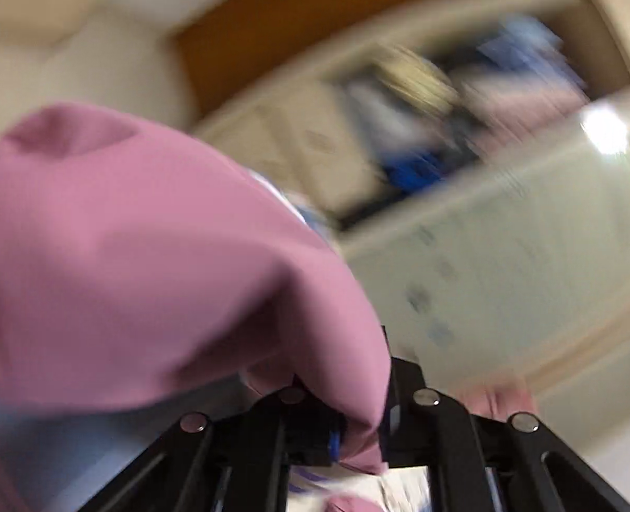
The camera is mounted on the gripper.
The depth at point (274, 107) is 106.2cm.
The estimated depth of point (596, 356) from the camera is 101.7cm.
In this photo, of point (570, 125) and point (354, 399), the more distant one is point (570, 125).
Measured from the camera, point (382, 236) is 104.3cm away.
The distance from the camera to point (510, 374) is 110.5cm.
The depth of point (407, 238) is 103.9cm.
